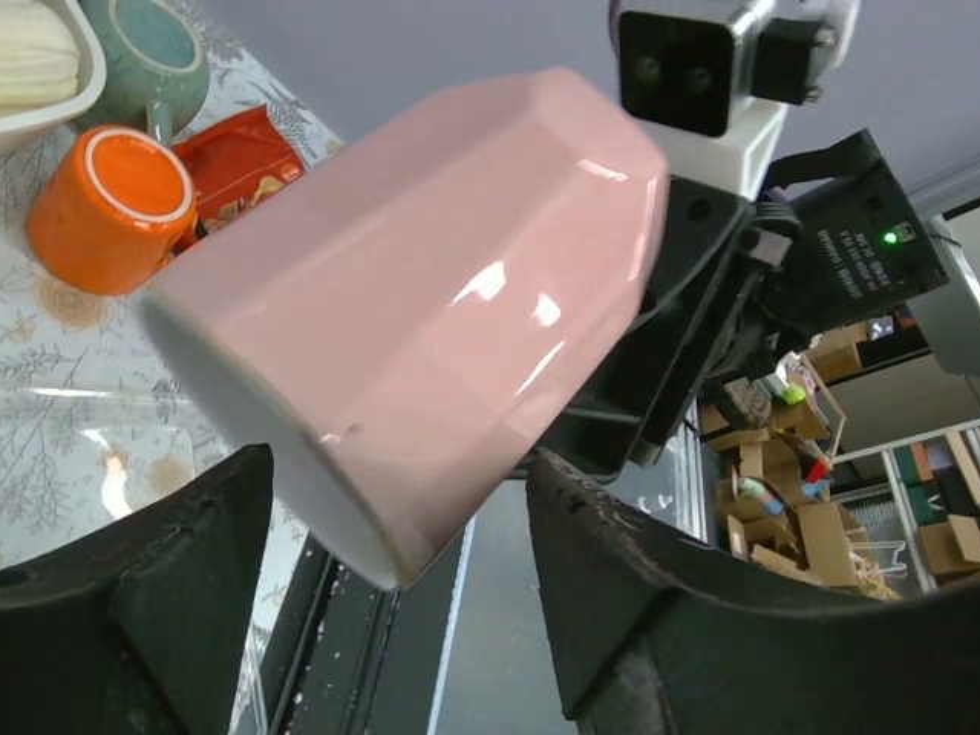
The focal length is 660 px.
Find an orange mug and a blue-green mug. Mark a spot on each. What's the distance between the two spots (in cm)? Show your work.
Orange mug: at (115, 210), depth ≈ 40.2 cm
Blue-green mug: at (155, 92), depth ≈ 47.5 cm
Gap in the image plane ≈ 10.4 cm
Depth gap = 47.5 - 40.2 = 7.3 cm
Total distance = sqrt(gap in the image plane^2 + depth gap^2) = sqrt(10.4^2 + 7.3^2) = 12.7 cm
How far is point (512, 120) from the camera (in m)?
0.135
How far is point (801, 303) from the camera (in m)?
0.259
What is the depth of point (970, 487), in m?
3.186
